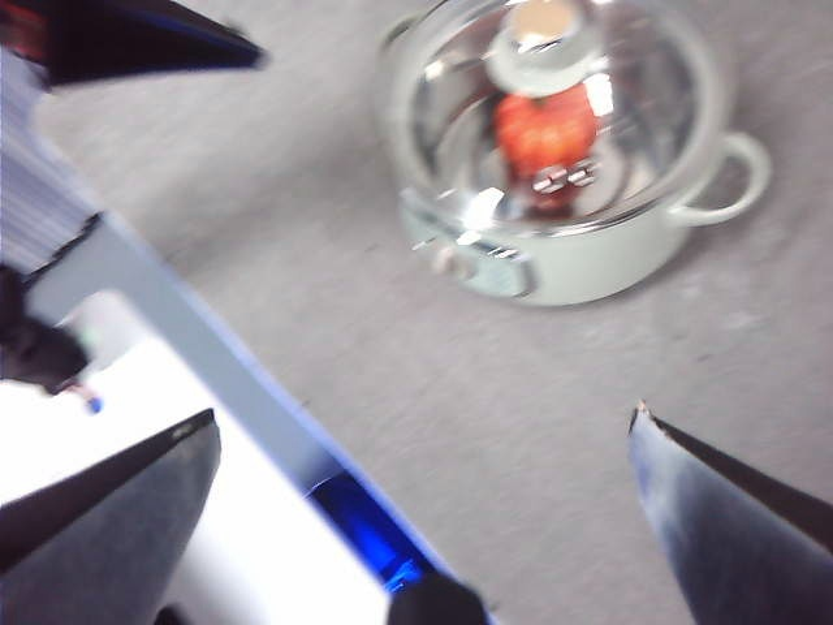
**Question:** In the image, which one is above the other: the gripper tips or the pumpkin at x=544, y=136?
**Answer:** In the image, the pumpkin at x=544, y=136 is above the gripper tips.

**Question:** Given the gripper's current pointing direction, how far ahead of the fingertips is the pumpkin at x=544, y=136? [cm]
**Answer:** 34.2 cm from the fingertips.

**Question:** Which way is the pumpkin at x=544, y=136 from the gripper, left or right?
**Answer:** Confirmed: right.

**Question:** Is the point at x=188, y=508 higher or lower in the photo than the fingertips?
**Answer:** In the photo, the point at x=188, y=508 appears lower than the fingertips.

